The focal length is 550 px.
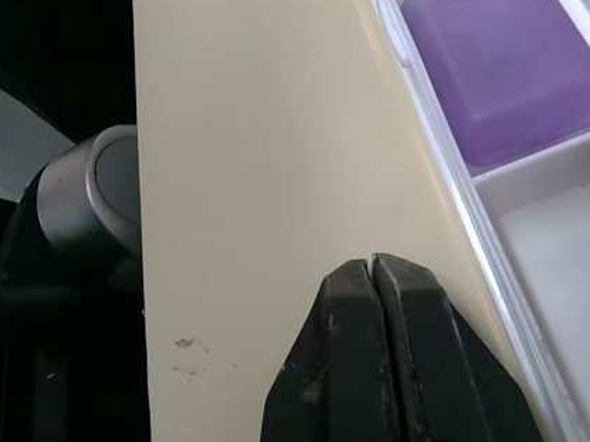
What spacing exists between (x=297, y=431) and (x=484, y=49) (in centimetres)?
7.3

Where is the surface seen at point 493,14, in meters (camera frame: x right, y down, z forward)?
(0.036, -0.038, 0.098)

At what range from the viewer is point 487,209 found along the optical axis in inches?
3.83

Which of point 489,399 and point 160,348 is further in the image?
point 160,348

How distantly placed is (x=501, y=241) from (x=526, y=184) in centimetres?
1.1

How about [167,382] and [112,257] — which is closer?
[167,382]

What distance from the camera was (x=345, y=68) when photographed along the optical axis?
128mm

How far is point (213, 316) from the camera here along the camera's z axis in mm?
116

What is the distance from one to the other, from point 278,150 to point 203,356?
48 millimetres

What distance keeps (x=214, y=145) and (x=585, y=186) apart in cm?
8.3

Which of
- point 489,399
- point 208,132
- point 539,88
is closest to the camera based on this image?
point 489,399

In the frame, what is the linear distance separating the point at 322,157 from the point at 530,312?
5.5cm

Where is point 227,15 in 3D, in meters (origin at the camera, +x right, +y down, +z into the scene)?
(-0.019, -0.057, 0.153)

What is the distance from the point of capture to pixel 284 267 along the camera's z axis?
114mm

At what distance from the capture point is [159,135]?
14.5cm

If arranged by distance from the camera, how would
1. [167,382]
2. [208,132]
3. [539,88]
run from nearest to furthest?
[539,88] < [167,382] < [208,132]

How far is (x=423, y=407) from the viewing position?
0.200 feet

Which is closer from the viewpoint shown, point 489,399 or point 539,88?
point 489,399

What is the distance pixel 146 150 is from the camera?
144 millimetres

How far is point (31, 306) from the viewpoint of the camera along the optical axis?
0.234 metres

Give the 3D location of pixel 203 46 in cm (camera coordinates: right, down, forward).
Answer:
(-2.5, -4.8, 15.2)

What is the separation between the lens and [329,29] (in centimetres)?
13.5
